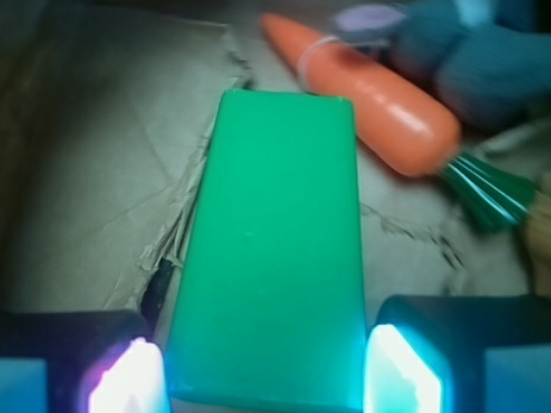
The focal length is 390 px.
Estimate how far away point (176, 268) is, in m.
0.16
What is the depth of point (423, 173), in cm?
14.3
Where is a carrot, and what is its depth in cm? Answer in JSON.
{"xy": [404, 125], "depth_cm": 13.8}
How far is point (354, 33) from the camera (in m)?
0.13
